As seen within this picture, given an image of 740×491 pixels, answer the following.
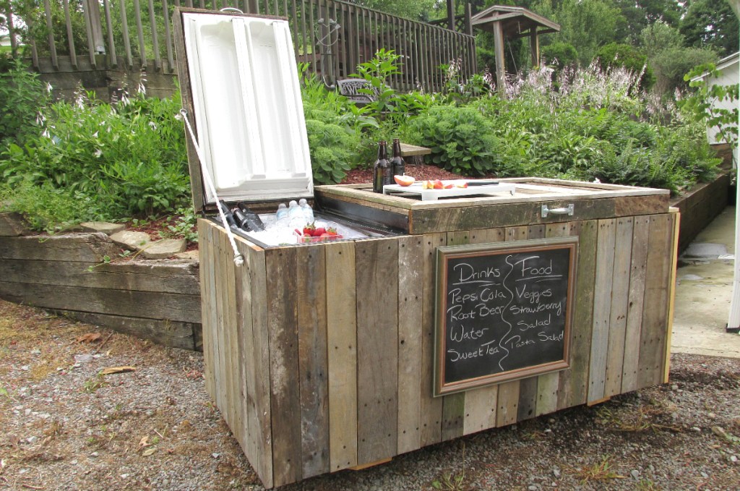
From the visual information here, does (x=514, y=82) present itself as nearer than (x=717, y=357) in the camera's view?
No

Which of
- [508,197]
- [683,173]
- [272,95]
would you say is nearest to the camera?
[508,197]

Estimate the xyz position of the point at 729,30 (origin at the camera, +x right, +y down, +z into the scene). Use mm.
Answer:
(23191, -13891, 36188)

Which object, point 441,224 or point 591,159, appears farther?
point 591,159

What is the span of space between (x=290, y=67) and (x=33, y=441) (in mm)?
2329

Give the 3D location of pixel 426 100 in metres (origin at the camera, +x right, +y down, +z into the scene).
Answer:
(0.60, -1.54, 5.96)

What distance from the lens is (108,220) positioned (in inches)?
164

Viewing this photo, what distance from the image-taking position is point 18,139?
16.0ft

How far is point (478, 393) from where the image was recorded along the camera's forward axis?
245 centimetres

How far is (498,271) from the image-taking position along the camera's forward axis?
7.80 feet

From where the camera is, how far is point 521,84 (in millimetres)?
8914

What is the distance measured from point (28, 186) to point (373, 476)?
3.48 m

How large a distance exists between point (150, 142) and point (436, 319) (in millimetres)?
3067

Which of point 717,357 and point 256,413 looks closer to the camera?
point 256,413

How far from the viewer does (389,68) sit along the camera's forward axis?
550cm

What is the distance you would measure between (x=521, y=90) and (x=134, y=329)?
7074 mm

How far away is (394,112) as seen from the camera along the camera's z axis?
5.78 metres

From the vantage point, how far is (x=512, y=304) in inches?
96.0

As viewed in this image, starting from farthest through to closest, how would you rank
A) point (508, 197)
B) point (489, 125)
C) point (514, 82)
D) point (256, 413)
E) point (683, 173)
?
point (514, 82) > point (683, 173) > point (489, 125) > point (508, 197) > point (256, 413)

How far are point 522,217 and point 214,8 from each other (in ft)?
15.5

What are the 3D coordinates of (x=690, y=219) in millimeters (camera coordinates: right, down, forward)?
(3640, -295, 6371)

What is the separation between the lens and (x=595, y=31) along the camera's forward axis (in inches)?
1176

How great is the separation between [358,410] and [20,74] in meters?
4.68
